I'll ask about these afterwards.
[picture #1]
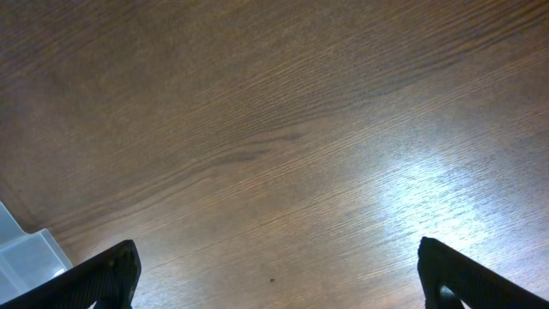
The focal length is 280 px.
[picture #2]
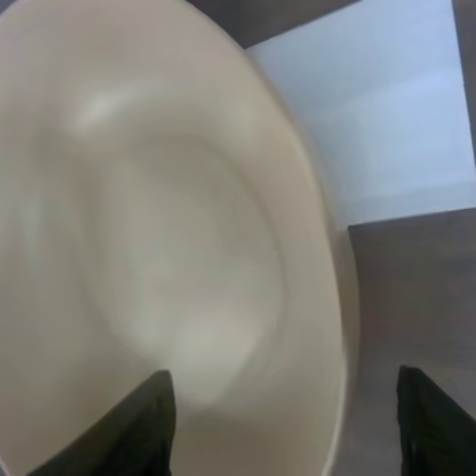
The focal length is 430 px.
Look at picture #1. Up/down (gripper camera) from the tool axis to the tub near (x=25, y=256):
Down
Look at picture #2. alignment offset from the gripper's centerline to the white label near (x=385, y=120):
Right: 3.7cm; up: 4.6cm
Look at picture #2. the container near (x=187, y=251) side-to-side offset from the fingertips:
Left: 3.7cm
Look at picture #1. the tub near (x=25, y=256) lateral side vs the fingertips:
Left
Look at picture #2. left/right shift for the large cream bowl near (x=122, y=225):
Left: 7.0cm
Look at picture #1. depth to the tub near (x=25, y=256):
32.9cm
